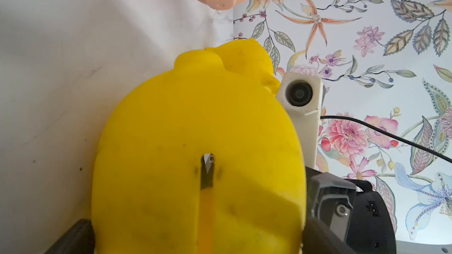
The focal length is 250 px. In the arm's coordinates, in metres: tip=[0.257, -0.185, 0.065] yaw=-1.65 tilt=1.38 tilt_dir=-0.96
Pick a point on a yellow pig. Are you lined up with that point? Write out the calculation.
Yellow pig: at (193, 147)
Spot straight below the gripper: (71, 223)
Gap right in the picture ≈ -0.017 m, after correcting for the viewing angle (in raw pixels, the point is right of the landing spot)
Gap up in the picture ≈ 0.031 m
Picture right, in the arm's axes = (cos(yaw), sin(yaw)) = (cos(-1.65), sin(-1.65)) = (-0.079, -0.997)
Picture up, in the arm's axes = (-sin(yaw), cos(yaw)) = (0.997, -0.079)
Move = gap right * picture right + gap up * picture up = -0.017 * (-0.079, -0.997) + 0.031 * (0.997, -0.079) = (0.032, 0.015) m
Target = tip + move = (0.257, -0.185) + (0.032, 0.015) = (0.289, -0.170) m
Distance to move = sqrt(0.032^2 + 0.015^2) = 0.035 m
Lined up (within 0.02 m)? 0.035 >= 0.02, so no
